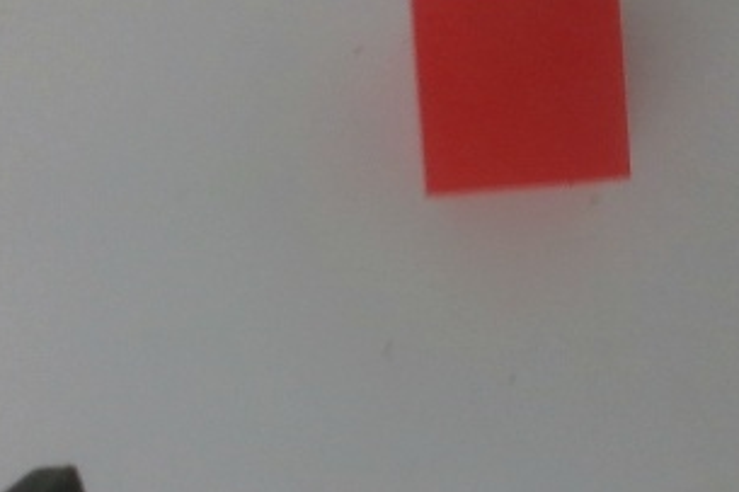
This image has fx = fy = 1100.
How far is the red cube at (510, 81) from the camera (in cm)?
24.5
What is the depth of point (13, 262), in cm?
31.6
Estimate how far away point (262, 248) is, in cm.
31.2
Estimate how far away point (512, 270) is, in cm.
30.8
